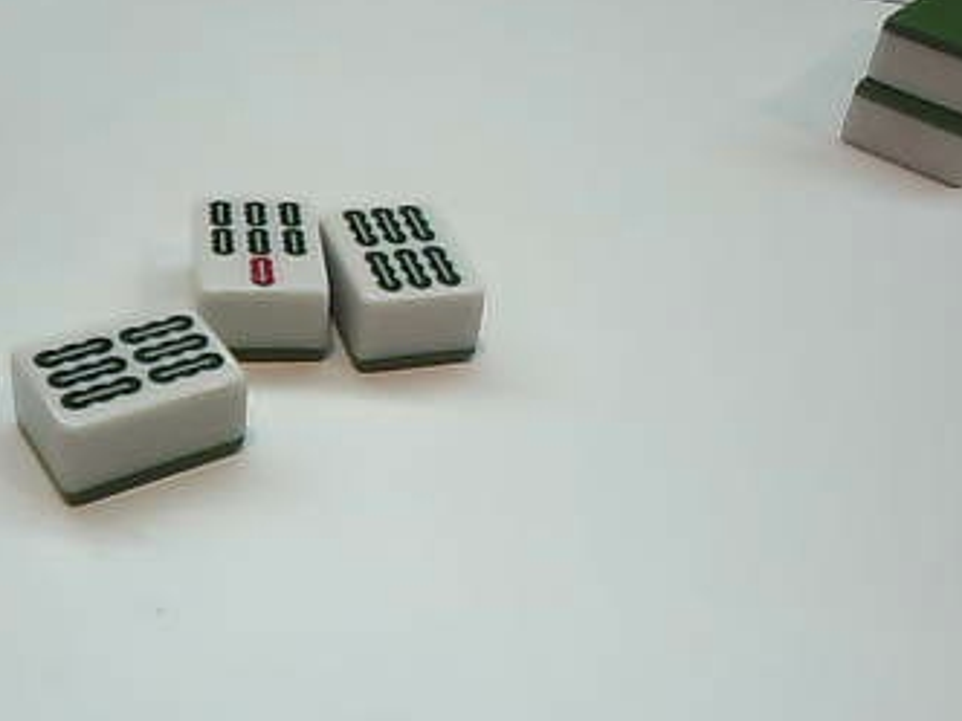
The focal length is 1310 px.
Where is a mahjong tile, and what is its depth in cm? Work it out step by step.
Location: (126, 403)
Edges: (25, 432), (239, 371)
Size in the image = sqrt((239 - 25)**2 + (432 - 371)**2) = 223 px
Real size ~ 4.9 cm
Distance = focal length * real size / size in the image = 1310 * 4.9 / 223 = 28.8 cm
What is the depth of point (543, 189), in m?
0.422
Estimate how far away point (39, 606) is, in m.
0.269
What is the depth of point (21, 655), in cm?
25.8
